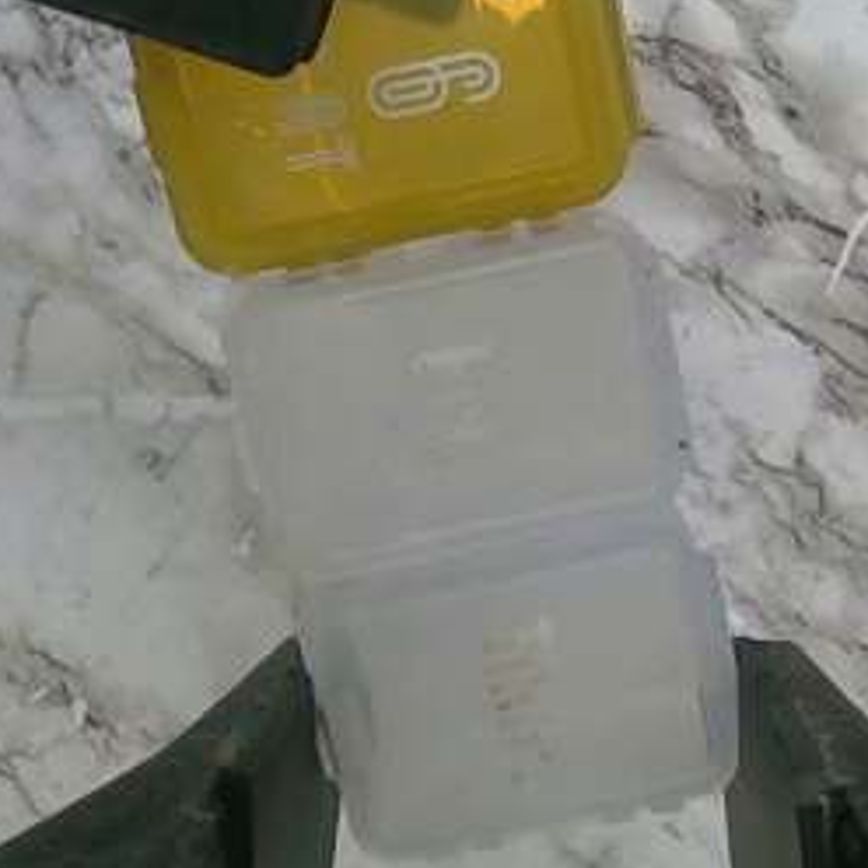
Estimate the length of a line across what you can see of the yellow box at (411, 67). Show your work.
Physical size ≈ 4.3 cm
Endpoints: (150, 122), (619, 25)
Size in the image = sqrt((619 - 150)^2 + (122 - 25)^2) = 479 px
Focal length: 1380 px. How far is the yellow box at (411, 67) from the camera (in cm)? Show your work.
Distance = focal length * physical size / size in the image = 1380 * 4.3 / 479 = 12.4 cm
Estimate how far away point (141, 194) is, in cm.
32.8
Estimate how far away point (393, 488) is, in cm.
12.7
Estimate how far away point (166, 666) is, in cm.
30.1
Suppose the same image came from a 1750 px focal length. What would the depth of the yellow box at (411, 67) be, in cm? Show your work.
Distance = focal length * physical size / size in the image = 1750 * 4.3 / 479 = 15.7 cm
